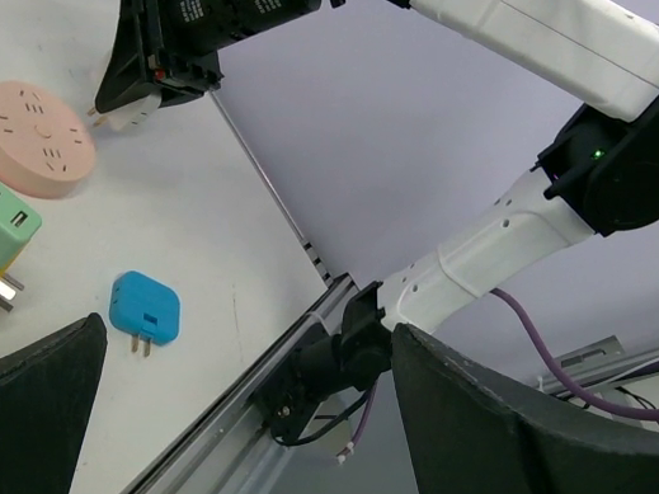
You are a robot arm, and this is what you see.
Question: Can you confirm whether the gripper is to the right of the socket? (Y/N)
Answer: Y

Question: Along the horizontal axis, does the plug sit right of the gripper? (Y/N)
Answer: N

Question: Advancing 20 cm: do the gripper fingertips stop short of the plug? (Y/N)
Answer: Y

